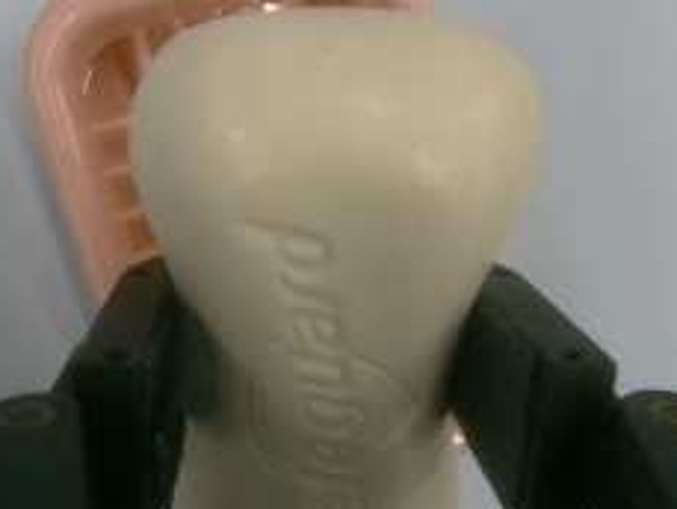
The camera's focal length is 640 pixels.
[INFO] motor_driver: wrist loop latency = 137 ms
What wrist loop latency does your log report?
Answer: The log reports a wrist loop latency of 137 ms.
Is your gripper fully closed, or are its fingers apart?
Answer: My gripper is partly open, with its fingers apart.
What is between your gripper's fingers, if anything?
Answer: A bar of Safeguard soap
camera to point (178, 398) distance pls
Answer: ~0.09 meters
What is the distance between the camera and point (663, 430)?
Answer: ~0.07 meters
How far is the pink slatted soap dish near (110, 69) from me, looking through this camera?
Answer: ~0.14 meters
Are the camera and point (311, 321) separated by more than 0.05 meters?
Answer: yep
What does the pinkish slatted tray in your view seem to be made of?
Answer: Shiny plastic
